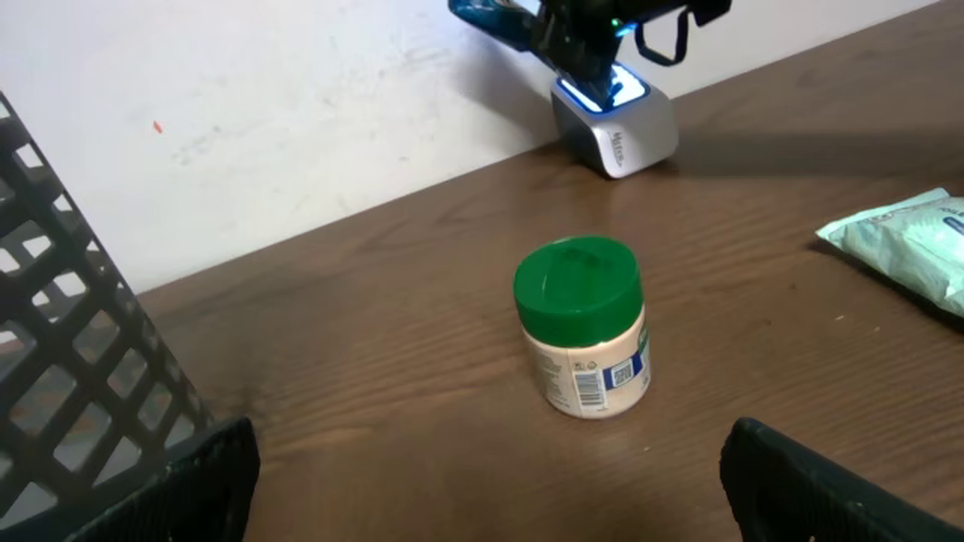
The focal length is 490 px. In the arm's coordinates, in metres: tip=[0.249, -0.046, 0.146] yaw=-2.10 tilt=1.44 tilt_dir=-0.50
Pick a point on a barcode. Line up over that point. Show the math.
Barcode: at (591, 390)
Where the gripper would land: below the image
Error right in the image: about 0.025 m
Error up in the image: about 0.121 m
Image right, in the arm's axes = (cos(yaw), sin(yaw)) = (cos(-2.10), sin(-2.10)) = (-0.505, -0.863)
Image up, in the arm's axes = (-sin(yaw), cos(yaw)) = (0.863, -0.505)
Move = error right * image right + error up * image up = 0.025 * (-0.505, -0.863) + 0.121 * (0.863, -0.505) = (0.092, -0.083) m
Target = tip + move = (0.249, -0.046) + (0.092, -0.083) = (0.341, -0.129) m
Distance to move = sqrt(0.092^2 + (-0.083)^2) = 0.124 m
Lined up to begin with (within 0.02 m)? 0.124 >= 0.02, so no
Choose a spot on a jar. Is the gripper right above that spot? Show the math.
Jar: at (577, 288)
Where the gripper would land: below the image
Error right in the image: about 0.030 m
Error up in the image: about 0.139 m
Image right, in the arm's axes = (cos(yaw), sin(yaw)) = (cos(-2.10), sin(-2.10)) = (-0.505, -0.863)
Image up, in the arm's axes = (-sin(yaw), cos(yaw)) = (0.863, -0.505)
Move = error right * image right + error up * image up = 0.030 * (-0.505, -0.863) + 0.139 * (0.863, -0.505) = (0.105, -0.096) m
Target = tip + move = (0.249, -0.046) + (0.105, -0.096) = (0.354, -0.142) m
Distance to move = sqrt(0.105^2 + (-0.096)^2) = 0.142 m
Lined up (within 0.02 m)? 0.142 >= 0.02, so no
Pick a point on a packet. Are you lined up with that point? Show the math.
Packet: at (901, 235)
Where the gripper would land: below the image
Error right in the image: about 0.217 m
Error up in the image: about 0.183 m
Image right, in the arm's axes = (cos(yaw), sin(yaw)) = (cos(-2.10), sin(-2.10)) = (-0.505, -0.863)
Image up, in the arm's axes = (-sin(yaw), cos(yaw)) = (0.863, -0.505)
Move = error right * image right + error up * image up = 0.217 * (-0.505, -0.863) + 0.183 * (0.863, -0.505) = (0.048, -0.280) m
Target = tip + move = (0.249, -0.046) + (0.048, -0.280) = (0.297, -0.326) m
Distance to move = sqrt(0.048^2 + (-0.280)^2) = 0.284 m
Lined up (within 0.02 m)? 0.284 >= 0.02, so no
